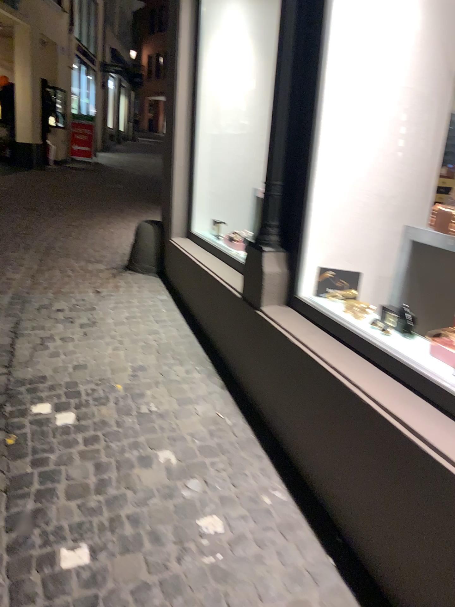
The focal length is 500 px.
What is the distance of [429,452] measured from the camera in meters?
1.41

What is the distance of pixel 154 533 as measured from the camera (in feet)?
5.72

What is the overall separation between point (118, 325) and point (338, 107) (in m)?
2.04

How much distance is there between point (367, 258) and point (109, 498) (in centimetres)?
165

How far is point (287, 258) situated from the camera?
2.50 metres

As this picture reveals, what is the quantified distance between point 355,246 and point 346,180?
34cm

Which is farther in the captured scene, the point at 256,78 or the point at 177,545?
the point at 256,78

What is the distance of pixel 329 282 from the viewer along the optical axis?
97.7 inches

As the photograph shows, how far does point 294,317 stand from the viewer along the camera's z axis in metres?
2.42

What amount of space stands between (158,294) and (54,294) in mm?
811

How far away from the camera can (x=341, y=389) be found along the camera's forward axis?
1.81 m

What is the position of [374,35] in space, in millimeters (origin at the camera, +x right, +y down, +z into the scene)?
(676, -1195, 2301)

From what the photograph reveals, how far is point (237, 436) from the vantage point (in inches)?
92.2

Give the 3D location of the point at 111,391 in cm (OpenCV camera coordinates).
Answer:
(-61, 50, 264)

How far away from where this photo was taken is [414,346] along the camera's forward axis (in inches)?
77.5

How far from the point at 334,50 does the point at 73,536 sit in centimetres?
222

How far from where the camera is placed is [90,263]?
4.55 metres

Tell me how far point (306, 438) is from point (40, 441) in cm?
114

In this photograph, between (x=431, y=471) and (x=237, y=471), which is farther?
(x=237, y=471)

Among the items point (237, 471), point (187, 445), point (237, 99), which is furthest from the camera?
point (237, 99)

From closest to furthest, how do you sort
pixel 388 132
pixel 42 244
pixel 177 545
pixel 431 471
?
pixel 431 471
pixel 177 545
pixel 388 132
pixel 42 244

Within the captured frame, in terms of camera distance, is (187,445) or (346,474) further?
(187,445)

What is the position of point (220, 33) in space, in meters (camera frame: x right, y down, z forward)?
(-0.05, -2.08, 3.97)
